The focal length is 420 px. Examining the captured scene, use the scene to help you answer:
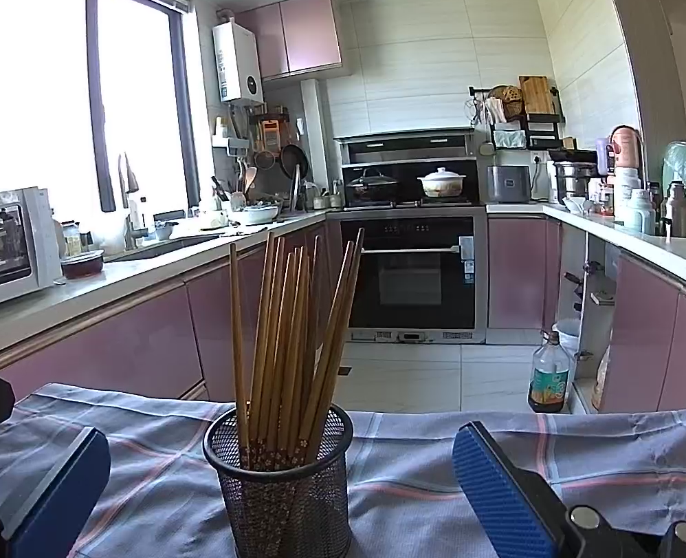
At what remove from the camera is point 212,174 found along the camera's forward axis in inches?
90.19

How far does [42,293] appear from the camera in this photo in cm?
79.5

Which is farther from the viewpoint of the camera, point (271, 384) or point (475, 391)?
point (475, 391)

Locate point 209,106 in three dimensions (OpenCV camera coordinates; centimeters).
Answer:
(-75.1, -103.0, 225.7)

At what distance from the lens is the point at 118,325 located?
0.848 m

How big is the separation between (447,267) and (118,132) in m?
1.851

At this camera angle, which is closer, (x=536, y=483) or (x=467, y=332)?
(x=536, y=483)

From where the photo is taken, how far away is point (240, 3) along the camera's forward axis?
92.18 inches

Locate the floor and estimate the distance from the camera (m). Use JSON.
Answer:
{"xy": [499, 389], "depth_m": 1.856}

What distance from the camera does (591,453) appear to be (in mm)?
306

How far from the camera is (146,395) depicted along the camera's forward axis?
0.929m

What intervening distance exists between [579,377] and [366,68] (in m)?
2.292

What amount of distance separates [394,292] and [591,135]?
147.4 cm

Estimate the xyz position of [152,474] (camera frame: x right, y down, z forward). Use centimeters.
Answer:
(-16.6, 17.4, 32.0)

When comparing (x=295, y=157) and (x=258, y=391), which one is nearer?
(x=258, y=391)

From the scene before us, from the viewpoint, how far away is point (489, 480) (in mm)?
91

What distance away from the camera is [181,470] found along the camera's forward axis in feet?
1.085

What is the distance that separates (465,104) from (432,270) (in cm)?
117.1

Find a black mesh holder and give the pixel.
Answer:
(280, 501)
